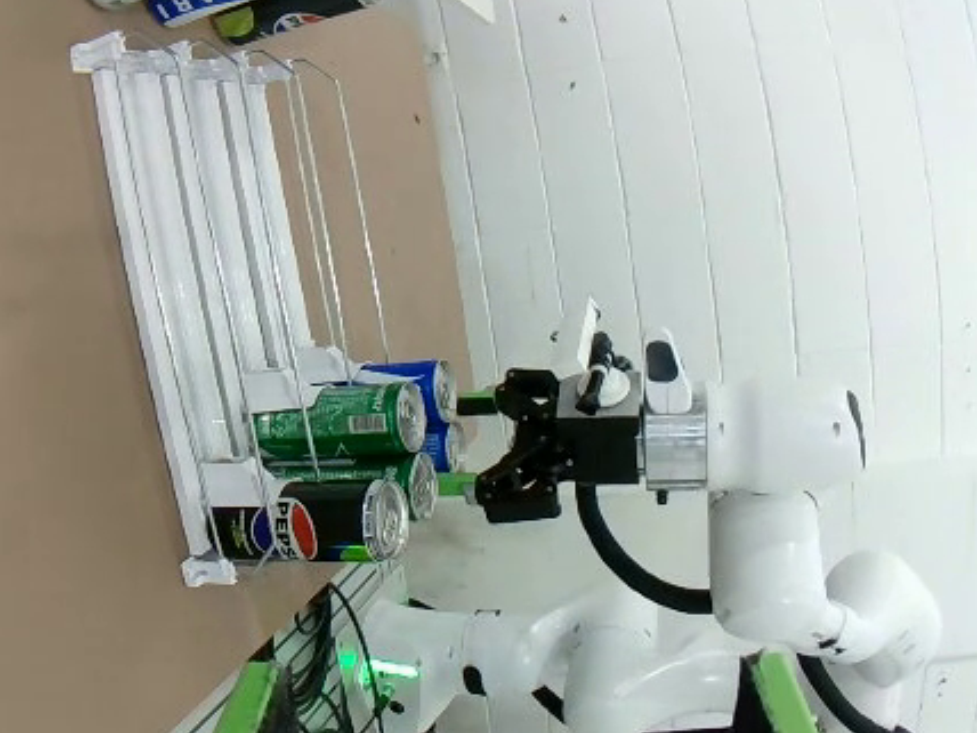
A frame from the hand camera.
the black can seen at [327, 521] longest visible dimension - 13.9 cm
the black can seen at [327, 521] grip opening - 5.2 cm
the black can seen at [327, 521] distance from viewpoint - 53.1 cm
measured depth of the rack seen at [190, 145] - 58.1 cm
